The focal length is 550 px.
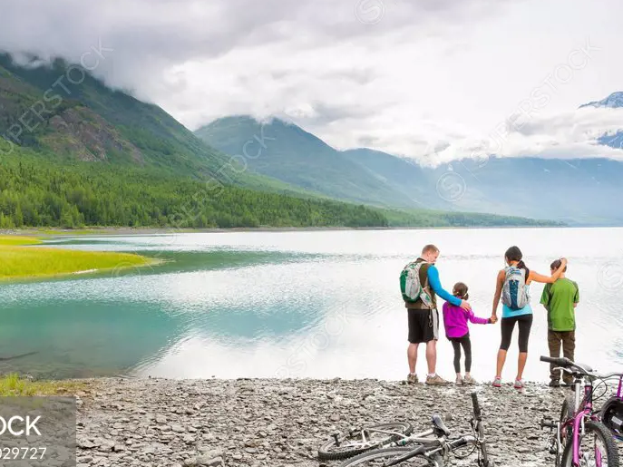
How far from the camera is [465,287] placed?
702 inches

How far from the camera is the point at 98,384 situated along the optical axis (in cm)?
1813

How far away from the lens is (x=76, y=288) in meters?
49.5

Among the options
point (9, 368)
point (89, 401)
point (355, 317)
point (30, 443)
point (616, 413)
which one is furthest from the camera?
point (355, 317)

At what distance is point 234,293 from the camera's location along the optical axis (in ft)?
161

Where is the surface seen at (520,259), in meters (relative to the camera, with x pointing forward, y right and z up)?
(15.81, 5.82, -0.75)

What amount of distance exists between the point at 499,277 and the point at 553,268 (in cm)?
203

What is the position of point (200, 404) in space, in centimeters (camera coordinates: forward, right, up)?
(1498, -308, -475)

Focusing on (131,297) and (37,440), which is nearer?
(37,440)

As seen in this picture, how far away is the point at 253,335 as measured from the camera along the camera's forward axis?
32.3 meters

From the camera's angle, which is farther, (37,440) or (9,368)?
(9,368)

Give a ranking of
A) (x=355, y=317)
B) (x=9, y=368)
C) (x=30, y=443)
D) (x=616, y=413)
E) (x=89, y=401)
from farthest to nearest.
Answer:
(x=355, y=317) → (x=9, y=368) → (x=89, y=401) → (x=30, y=443) → (x=616, y=413)

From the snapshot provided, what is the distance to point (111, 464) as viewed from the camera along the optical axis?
395 inches

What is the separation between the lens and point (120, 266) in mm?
69963

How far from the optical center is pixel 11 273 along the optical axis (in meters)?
58.0

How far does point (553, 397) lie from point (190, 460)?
34.5 feet

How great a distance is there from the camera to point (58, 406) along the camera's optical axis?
46.1 ft

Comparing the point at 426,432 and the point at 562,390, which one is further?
the point at 562,390

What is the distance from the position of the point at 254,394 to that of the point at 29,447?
22.8 ft

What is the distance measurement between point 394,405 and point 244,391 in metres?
4.88

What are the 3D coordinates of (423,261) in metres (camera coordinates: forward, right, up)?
(15.57, 3.09, -0.80)

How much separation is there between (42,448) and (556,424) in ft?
31.6

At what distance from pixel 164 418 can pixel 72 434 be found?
229 cm
